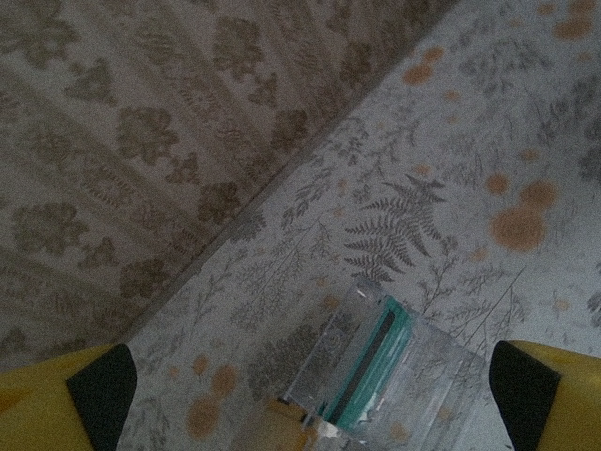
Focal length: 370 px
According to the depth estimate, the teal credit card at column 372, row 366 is 26 cm from the camera.
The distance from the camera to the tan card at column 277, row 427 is 24 cm.
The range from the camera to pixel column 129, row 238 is 44 cm.
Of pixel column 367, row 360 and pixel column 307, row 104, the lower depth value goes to pixel column 367, row 360.
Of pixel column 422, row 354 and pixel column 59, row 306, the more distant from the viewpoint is pixel column 59, row 306.
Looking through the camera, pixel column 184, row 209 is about 47 cm away.
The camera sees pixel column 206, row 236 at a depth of 52 cm.
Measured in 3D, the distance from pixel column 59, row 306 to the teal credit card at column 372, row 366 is 38 cm.
